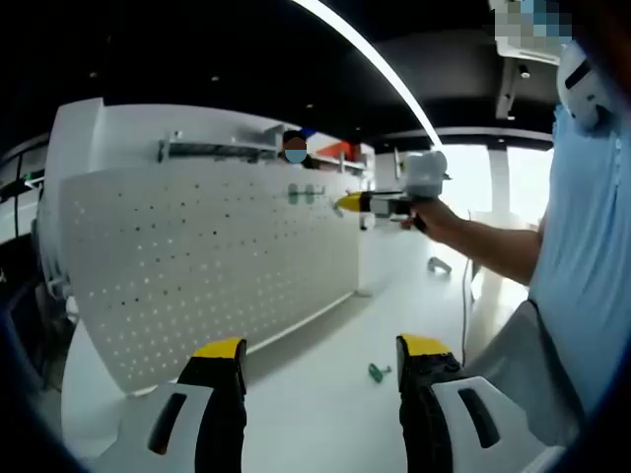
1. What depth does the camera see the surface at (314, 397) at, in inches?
10.6
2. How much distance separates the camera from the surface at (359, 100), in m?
2.954
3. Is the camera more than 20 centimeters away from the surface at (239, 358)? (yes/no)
no
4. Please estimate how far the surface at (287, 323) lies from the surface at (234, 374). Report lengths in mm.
408
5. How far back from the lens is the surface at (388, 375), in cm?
30.3
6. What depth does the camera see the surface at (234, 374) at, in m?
0.072
